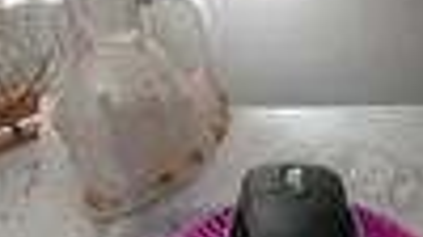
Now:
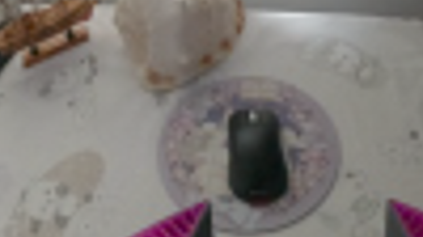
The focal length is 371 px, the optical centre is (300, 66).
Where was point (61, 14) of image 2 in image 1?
[1, 104]
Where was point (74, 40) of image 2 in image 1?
[22, 137]
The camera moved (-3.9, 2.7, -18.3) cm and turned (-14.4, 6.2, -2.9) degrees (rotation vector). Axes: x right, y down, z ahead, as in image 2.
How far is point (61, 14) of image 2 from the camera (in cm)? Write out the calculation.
Match in image 1: (1, 104)
Lens distortion: too large to triangulate
Estimated depth ≈ 48.1 cm
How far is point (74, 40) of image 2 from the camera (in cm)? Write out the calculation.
Match in image 1: (22, 137)
Lens distortion: too large to triangulate
Estimated depth ≈ 52.8 cm
